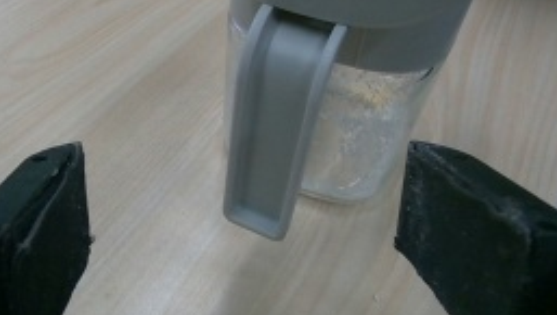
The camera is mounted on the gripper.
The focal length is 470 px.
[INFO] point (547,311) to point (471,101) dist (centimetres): 18.9
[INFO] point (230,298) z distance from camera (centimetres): 16.4
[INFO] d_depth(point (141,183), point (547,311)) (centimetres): 11.5
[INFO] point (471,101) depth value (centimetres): 24.9
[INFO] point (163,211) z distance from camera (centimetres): 18.2
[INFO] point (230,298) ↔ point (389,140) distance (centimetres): 7.8
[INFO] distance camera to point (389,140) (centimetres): 17.2
